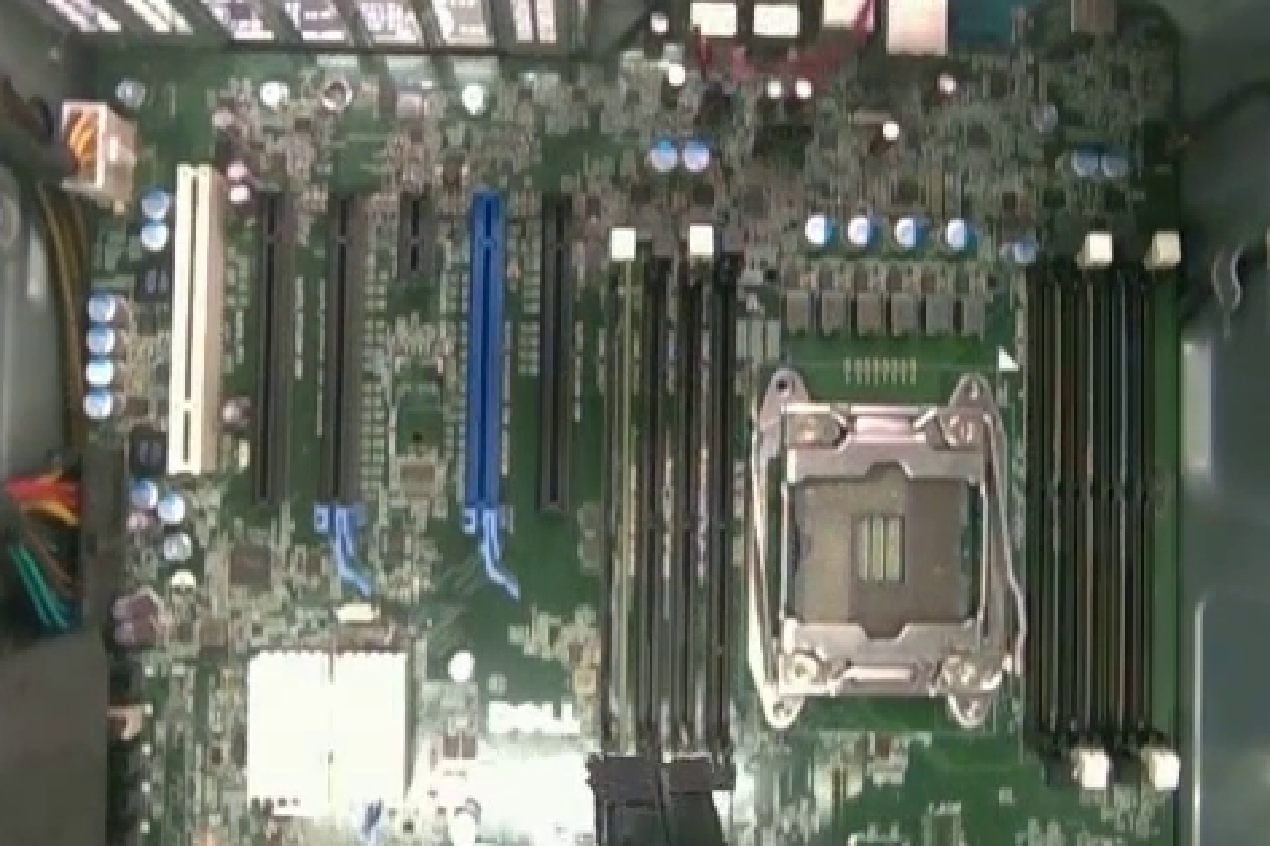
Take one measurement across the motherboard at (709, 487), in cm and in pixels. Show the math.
Actual size ≈ 30.7 cm
Edge pixels: (122, 508), (1171, 472)
Size in pixels = √((1171 − 122)² + (508 − 472)²) = 1050 px
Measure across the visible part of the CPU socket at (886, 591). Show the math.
Actual size ≈ 8.3 cm
Edge pixels: (886, 406), (886, 694)
Size in pixels = 694 − 406 = 288 px
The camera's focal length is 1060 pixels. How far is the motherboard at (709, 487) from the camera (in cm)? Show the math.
Depth = focal length × actual size / size in pixels = 1060 × 30.7 / 1050 = 31.0 cm
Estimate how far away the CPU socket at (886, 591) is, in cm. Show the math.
Depth = focal length × actual size / size in pixels = 1060 × 8.3 / 288 = 30.5 cm
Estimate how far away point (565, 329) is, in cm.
31.0
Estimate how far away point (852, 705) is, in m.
0.310
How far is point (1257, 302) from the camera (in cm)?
28.7
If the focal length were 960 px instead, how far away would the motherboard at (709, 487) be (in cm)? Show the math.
Depth = focal length × actual size / size in pixels = 960 × 30.7 / 1050 = 28.1 cm
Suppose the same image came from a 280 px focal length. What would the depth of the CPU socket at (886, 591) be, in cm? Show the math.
Depth = focal length × actual size / size in pixels = 280 × 8.3 / 288 = 8.1 cm
